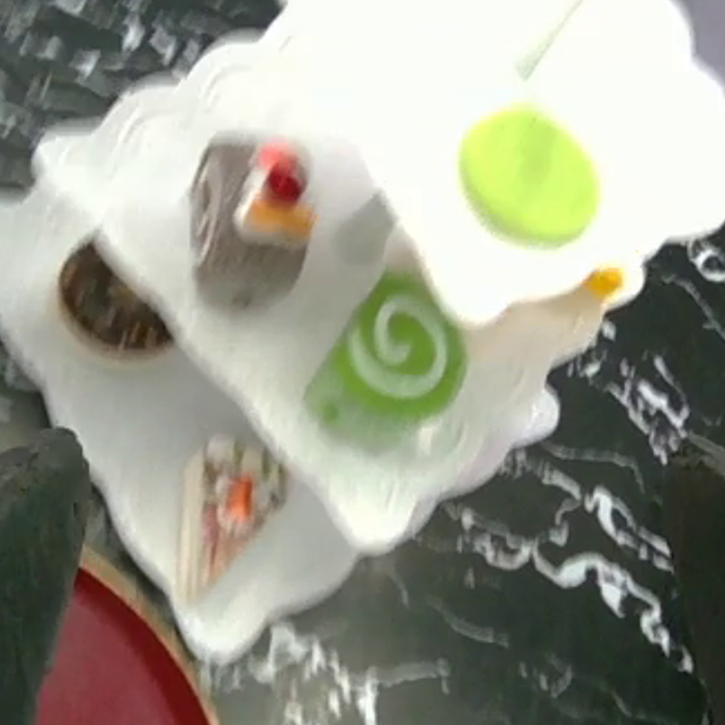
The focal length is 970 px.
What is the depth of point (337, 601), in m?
0.480
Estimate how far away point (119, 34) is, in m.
0.556
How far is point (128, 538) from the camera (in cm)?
43.2
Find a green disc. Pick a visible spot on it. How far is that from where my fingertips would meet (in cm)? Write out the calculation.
Where the fingertips would meet: at (370, 446), depth: about 14.9 cm
Green disc: at (532, 181), depth: about 27.7 cm
Forward = object depth - fingertip depth = 27.7 - 14.9 = 12.8 cm
Right of the fingertips: about 4.4 cm
Down from the fingertips: about -6.0 cm
Distance = sqrt(forward^2 + right^2 + down^2) = sqrt(12.8^2 + 4.4^2 + (-6.0)^2) = 14.8 cm
